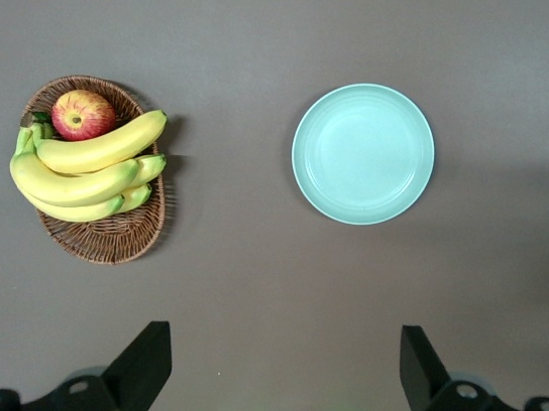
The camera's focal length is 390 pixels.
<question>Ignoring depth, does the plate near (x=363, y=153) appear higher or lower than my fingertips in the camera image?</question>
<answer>Higher</answer>
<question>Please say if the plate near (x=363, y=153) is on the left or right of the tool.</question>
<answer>Right</answer>
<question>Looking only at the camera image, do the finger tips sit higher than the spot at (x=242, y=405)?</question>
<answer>Yes</answer>
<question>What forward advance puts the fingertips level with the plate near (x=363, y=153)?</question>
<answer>~41.2 cm</answer>
